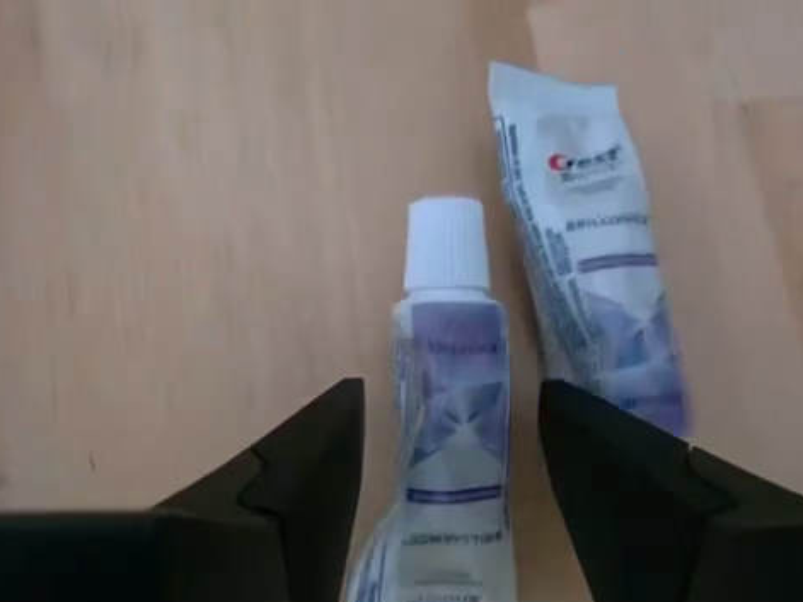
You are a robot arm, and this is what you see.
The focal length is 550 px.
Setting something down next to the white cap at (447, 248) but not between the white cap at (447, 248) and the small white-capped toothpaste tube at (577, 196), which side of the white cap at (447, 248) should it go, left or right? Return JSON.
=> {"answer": "left"}
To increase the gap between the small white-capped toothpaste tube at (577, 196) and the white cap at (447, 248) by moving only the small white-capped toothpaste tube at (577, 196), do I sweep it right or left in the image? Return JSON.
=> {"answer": "right"}
